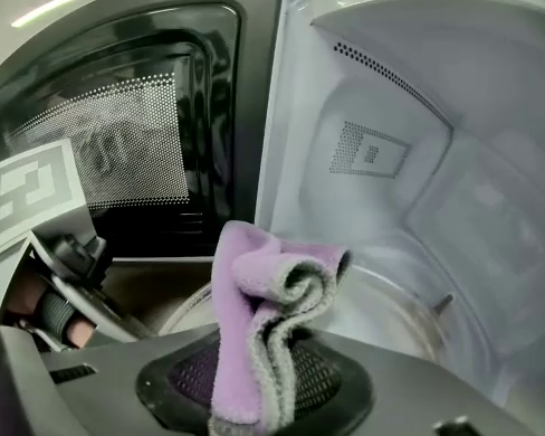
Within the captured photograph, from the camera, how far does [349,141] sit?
0.530 feet

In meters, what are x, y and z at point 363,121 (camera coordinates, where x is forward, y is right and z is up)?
(0.149, 0.089, 0.097)

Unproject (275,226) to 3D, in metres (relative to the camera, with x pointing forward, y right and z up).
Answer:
(0.163, 0.003, -0.008)

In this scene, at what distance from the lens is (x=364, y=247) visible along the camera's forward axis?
0.665 feet

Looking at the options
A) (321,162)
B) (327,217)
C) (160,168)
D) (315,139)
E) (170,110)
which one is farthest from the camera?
(327,217)

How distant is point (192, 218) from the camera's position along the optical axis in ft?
0.512

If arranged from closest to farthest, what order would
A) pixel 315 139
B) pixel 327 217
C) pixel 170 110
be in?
pixel 170 110 < pixel 315 139 < pixel 327 217

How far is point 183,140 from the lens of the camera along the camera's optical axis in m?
0.116

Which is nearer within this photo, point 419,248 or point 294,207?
point 294,207

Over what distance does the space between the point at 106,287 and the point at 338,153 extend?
0.305 m

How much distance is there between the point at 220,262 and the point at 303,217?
0.337 feet

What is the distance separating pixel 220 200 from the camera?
146mm

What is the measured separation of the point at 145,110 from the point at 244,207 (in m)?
0.111

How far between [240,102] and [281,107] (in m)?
0.026

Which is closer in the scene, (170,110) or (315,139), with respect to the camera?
(170,110)

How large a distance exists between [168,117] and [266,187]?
92 millimetres

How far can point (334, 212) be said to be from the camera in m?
0.205

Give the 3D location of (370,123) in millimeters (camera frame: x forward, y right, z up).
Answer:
(153, 99, 98)

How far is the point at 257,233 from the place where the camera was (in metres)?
0.119

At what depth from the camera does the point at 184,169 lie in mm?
131

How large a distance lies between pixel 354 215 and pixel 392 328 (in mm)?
145

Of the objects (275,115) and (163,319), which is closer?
(275,115)

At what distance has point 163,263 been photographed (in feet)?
0.589
